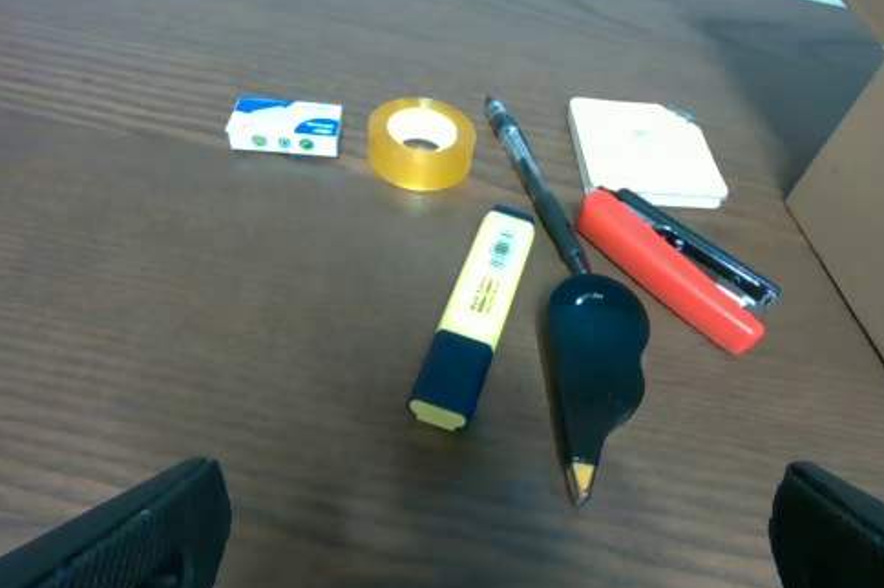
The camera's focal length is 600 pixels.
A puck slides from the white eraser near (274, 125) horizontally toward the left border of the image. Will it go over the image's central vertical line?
no
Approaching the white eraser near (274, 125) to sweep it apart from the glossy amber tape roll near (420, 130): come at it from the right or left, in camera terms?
right
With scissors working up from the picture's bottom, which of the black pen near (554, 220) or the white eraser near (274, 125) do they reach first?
the black pen
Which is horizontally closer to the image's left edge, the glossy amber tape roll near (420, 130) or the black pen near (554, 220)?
the glossy amber tape roll
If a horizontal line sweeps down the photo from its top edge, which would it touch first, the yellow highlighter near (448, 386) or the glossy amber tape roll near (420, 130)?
the glossy amber tape roll
